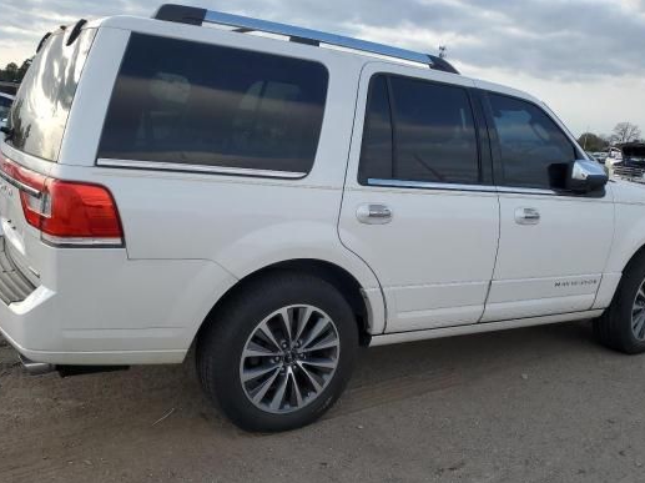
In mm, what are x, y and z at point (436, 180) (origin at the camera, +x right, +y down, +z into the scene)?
(630, -339, 3541)

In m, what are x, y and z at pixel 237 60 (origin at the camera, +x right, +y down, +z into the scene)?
(-0.39, -0.84, 2.99)

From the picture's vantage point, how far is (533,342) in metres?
5.06

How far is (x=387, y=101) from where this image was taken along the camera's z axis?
11.3ft

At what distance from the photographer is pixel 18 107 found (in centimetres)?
352

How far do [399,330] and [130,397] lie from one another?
1549 millimetres

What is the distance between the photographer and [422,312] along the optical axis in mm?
3612

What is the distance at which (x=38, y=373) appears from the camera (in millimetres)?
2829

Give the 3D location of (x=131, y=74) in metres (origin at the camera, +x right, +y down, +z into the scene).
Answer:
(-0.80, -0.70, 2.73)

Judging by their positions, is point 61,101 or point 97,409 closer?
point 61,101

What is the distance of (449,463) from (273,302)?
46.2 inches

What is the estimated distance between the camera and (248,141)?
9.77 feet

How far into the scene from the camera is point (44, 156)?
278 cm

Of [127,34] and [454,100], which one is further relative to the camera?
[454,100]

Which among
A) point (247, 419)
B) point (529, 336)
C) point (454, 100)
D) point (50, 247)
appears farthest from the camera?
point (529, 336)

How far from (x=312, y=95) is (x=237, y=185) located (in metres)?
0.64

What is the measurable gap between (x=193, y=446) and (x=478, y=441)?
147 centimetres

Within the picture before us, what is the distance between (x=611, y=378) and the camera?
14.4 feet

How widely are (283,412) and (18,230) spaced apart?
5.09 ft

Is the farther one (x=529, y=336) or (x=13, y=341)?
(x=529, y=336)

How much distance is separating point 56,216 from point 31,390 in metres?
1.49

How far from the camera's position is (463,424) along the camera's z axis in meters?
3.55

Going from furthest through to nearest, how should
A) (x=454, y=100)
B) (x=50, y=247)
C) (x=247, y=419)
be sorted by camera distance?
1. (x=454, y=100)
2. (x=247, y=419)
3. (x=50, y=247)
